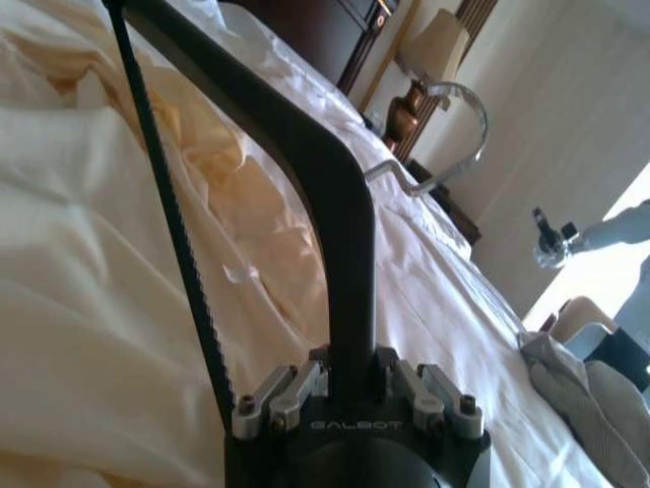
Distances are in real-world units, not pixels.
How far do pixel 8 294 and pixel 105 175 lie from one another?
0.131 m

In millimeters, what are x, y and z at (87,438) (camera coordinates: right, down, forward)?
(-111, 66, 152)

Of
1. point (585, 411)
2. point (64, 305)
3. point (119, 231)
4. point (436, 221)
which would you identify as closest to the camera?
point (64, 305)

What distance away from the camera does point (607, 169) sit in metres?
2.665

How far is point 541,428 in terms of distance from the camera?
0.550m

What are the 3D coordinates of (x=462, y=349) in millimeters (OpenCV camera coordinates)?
(230, 128, 562)

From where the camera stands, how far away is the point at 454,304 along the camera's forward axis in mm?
733

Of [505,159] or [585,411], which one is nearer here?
[585,411]

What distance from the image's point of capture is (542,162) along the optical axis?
116.44 inches

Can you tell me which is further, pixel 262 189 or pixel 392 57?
pixel 392 57

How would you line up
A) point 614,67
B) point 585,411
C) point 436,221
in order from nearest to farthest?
1. point 585,411
2. point 436,221
3. point 614,67

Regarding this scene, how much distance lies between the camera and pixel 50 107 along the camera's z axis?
0.301m

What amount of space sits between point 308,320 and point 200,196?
150 mm

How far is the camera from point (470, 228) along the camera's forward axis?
296.2 centimetres

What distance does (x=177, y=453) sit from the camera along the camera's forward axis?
0.567ft

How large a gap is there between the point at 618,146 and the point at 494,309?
2.507 meters

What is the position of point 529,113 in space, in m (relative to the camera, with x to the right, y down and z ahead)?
(1.903, -0.956, 3.089)

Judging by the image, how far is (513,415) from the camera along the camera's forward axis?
520mm

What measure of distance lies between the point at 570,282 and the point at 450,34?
2.257 m

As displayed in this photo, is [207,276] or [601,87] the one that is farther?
[601,87]

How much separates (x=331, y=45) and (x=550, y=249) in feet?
4.533

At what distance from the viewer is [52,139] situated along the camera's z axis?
26.3cm

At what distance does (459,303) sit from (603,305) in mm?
3110
